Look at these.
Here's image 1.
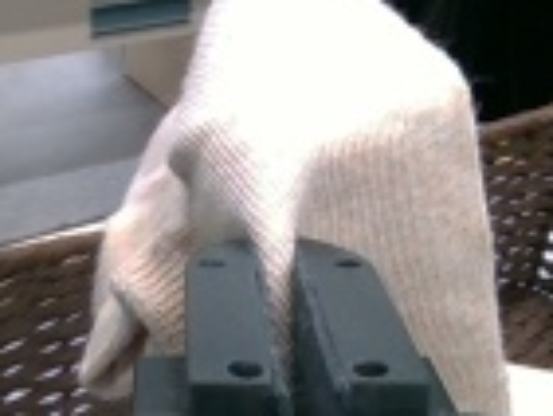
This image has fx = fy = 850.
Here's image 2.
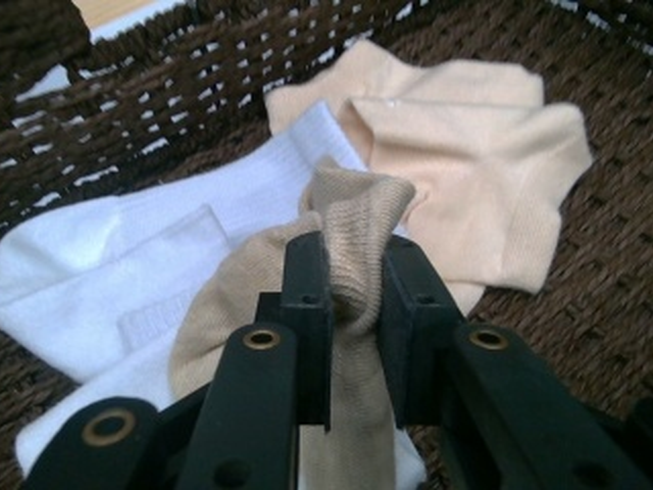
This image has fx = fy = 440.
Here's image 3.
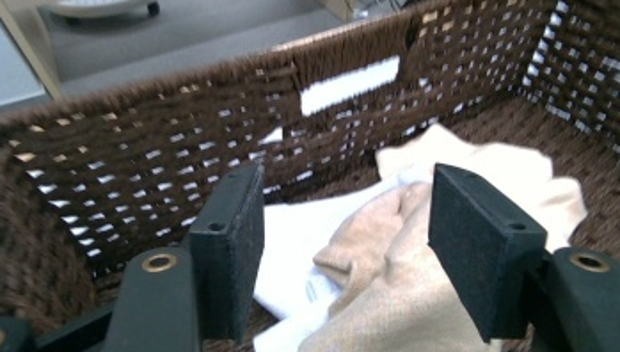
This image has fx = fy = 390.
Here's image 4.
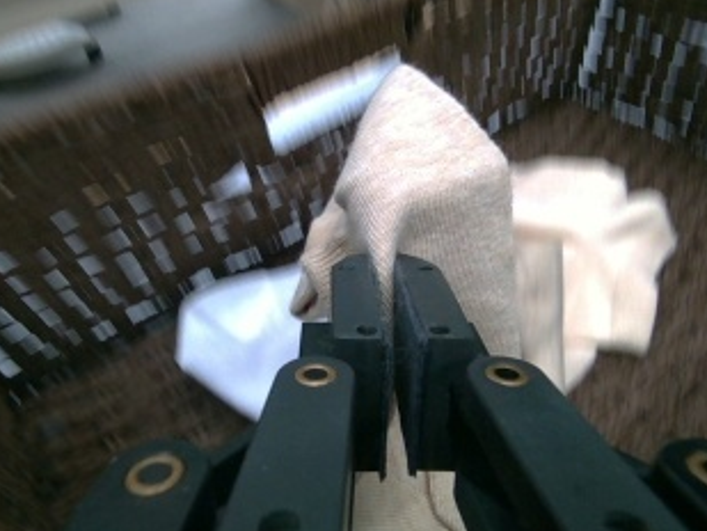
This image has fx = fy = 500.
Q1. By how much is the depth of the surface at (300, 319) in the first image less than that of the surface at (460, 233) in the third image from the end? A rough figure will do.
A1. 0.07 metres.

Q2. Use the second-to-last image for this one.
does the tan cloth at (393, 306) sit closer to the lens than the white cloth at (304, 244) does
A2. Yes.

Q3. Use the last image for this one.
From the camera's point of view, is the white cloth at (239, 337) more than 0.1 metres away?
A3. Yes.

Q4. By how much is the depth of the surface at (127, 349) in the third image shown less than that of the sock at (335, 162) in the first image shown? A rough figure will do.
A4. 0.07 metres.

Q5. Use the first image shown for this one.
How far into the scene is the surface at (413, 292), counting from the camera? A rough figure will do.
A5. 0.13 metres.

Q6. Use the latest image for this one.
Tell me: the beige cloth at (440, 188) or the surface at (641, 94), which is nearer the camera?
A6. The beige cloth at (440, 188).

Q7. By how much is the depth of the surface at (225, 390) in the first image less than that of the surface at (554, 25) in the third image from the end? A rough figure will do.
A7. 0.16 metres.

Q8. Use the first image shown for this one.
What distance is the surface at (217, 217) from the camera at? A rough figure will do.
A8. 0.12 metres.

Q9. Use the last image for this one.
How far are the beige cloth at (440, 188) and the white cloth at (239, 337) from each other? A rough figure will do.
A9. 0.12 metres.

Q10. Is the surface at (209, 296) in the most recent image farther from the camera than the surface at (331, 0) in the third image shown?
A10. No.

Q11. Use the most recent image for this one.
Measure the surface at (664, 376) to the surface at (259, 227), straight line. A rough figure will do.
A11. 0.19 metres.

